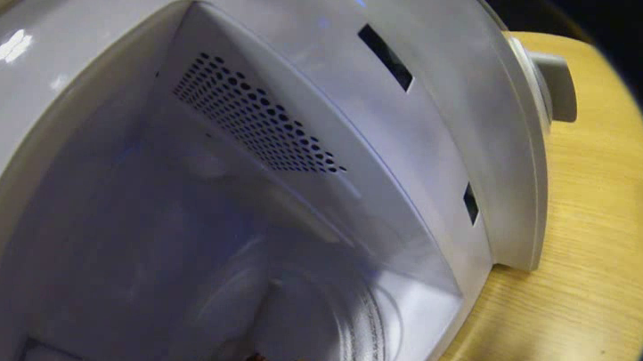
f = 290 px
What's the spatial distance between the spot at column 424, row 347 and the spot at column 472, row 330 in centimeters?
4.5cm
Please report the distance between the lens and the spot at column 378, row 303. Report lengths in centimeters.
17.9cm
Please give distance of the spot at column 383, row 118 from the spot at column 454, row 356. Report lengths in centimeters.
17.8cm
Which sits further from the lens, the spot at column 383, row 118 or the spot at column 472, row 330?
The spot at column 472, row 330
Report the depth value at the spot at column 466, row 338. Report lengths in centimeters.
14.9cm
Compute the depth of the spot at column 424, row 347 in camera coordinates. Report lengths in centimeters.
13.8cm
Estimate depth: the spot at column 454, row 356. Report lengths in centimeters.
14.4cm
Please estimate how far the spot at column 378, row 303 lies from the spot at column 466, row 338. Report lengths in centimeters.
7.4cm
